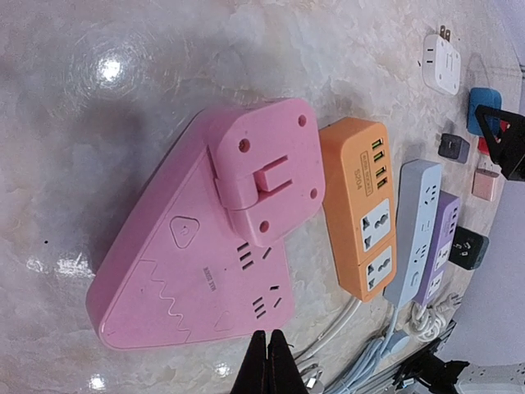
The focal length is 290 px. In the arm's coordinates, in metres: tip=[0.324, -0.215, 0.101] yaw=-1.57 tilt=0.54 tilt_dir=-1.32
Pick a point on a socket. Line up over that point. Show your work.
Socket: at (420, 184)
Spot straight below the gripper: (210, 271)
Gap right in the picture ≈ 0.207 m
Gap up in the picture ≈ 0.009 m
Picture right, in the arm's axes = (cos(yaw), sin(yaw)) = (cos(-1.57), sin(-1.57)) = (0.001, -1.000)
Picture up, in the arm's axes = (-sin(yaw), cos(yaw)) = (1.000, 0.001)
Move = gap right × picture right + gap up × picture up = 0.207 × (0.001, -1.000) + 0.009 × (1.000, 0.001) = (0.009, -0.207) m
New position = tip + move = (0.324, -0.215) + (0.009, -0.207) = (0.333, -0.422) m
Length of the move = √(0.009² + (-0.207)²) = 0.207 m
Already lined up (within 0.02 m)? 0.207 ≥ 0.02, so no
